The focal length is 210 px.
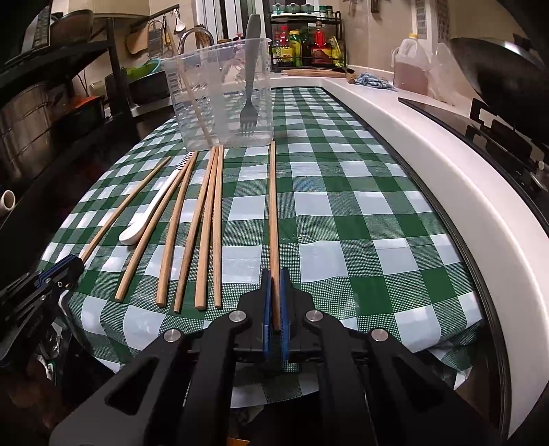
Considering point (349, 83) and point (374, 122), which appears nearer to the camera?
point (374, 122)

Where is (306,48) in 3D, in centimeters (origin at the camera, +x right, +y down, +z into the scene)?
(17.9, -96.0, 84.3)

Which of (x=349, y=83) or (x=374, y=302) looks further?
(x=349, y=83)

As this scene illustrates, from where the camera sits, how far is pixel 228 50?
0.19m

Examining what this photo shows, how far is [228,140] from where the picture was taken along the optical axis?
28.2 cm

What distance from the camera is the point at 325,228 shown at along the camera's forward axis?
16.0cm

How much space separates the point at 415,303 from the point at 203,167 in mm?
257

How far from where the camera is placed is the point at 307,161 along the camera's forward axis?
9.36 inches

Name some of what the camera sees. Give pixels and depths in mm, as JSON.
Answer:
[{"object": "tub", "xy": [219, 100], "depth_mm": 244}]

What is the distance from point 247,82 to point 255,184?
0.473 feet

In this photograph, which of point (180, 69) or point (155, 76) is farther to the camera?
point (155, 76)

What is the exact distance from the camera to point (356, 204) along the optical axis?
0.582 ft

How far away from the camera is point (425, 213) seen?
0.16 metres

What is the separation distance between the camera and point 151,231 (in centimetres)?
16.6

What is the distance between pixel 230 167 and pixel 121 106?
0.84 meters

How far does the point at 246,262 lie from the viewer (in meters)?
0.14

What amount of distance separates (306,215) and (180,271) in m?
0.11

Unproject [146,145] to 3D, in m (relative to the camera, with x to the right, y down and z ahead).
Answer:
(-0.271, -0.169, 0.366)
